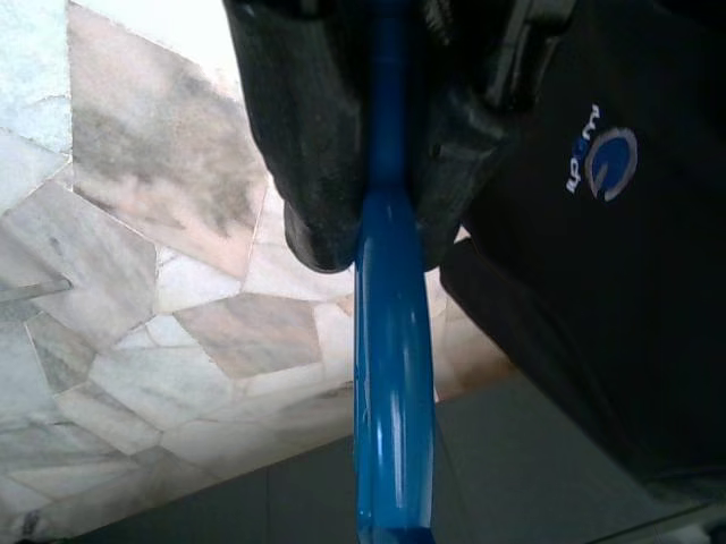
Operator: Identify the one closer to the camera: pixel (159, 169) or pixel (106, 396). Reply in plain English.
Robot: The nearer one is pixel (159, 169).
Operator: Say the depth of pixel (121, 172). No need to be exact. Reply in plain English.
Robot: 75 centimeters.
Operator: What is the distance between pixel (132, 303) and pixel (106, 396), measured point to point? No need to be exact. Reply in plain English.
Robot: Somewhere around 29 centimeters.
Operator: depth of pixel (159, 404)
No need to be exact. Reply in plain English.
Robot: Its depth is about 108 centimeters.
